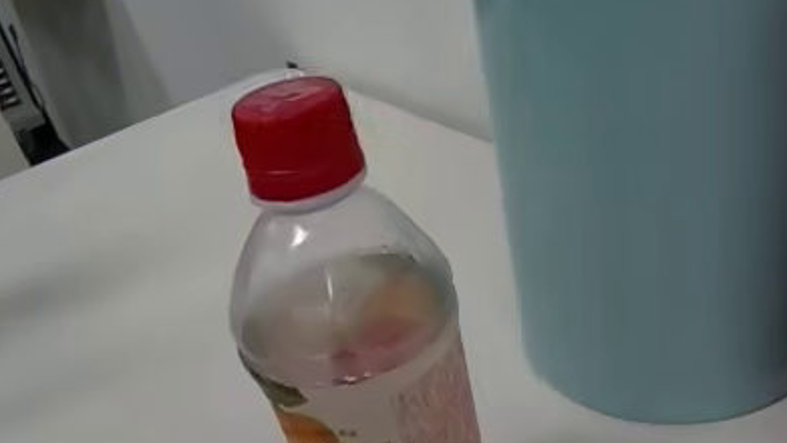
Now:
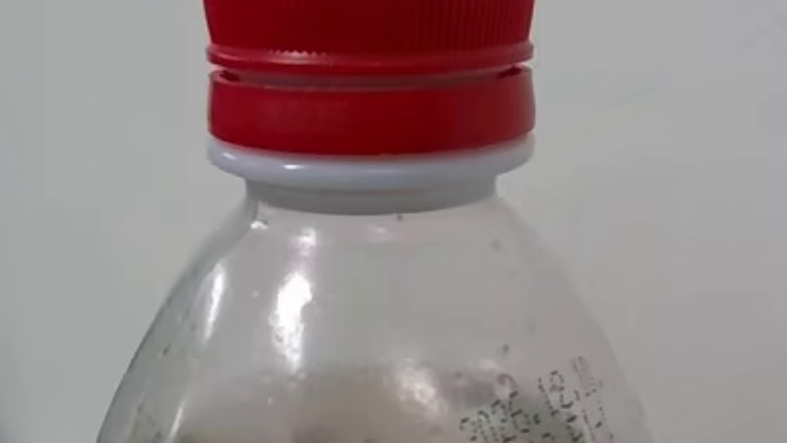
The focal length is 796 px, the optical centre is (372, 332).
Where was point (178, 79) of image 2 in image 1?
out of view
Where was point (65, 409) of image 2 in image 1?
out of view
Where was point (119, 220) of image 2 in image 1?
out of view
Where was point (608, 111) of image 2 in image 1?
out of view
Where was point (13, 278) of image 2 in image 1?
out of view
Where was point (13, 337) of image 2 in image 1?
out of view
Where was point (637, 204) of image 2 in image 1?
out of view
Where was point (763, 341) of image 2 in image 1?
out of view
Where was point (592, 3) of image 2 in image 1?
out of view
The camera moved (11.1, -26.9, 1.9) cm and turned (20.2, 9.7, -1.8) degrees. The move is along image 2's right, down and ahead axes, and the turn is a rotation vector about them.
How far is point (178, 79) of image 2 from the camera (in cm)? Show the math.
In image 1: out of view, so can't triangulate
Depth ≈ 40.1 cm
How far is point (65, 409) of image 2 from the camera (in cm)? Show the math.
In image 1: out of view, so can't triangulate
Depth ≈ 73.2 cm
